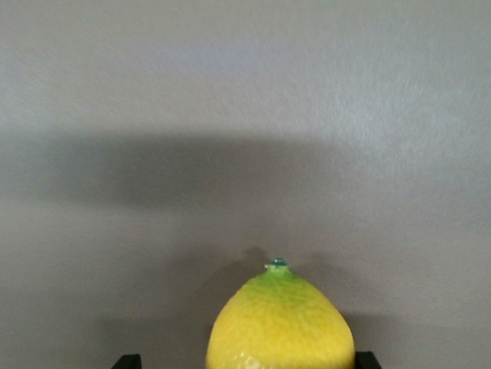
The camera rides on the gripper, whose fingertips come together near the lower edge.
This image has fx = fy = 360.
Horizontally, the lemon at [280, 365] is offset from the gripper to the right.
